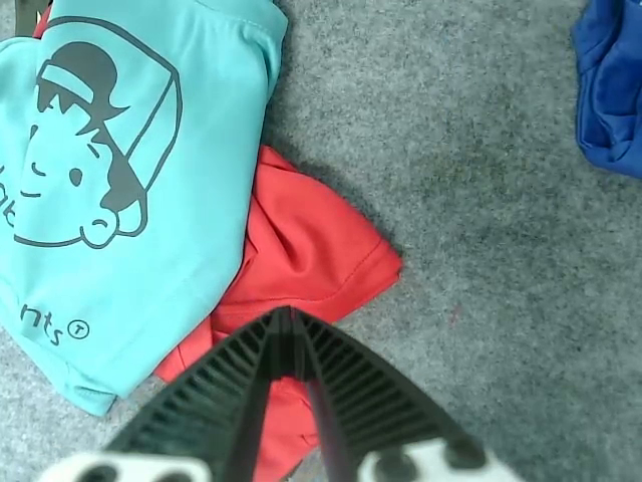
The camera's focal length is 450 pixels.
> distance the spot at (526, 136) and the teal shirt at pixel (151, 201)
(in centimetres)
21.0 centimetres
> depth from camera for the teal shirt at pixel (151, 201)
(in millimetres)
238 millimetres
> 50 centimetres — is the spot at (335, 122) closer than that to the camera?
yes
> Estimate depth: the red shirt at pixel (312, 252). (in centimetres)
23.4 centimetres
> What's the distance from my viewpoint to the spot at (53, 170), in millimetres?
251 millimetres
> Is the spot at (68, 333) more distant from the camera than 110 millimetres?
yes
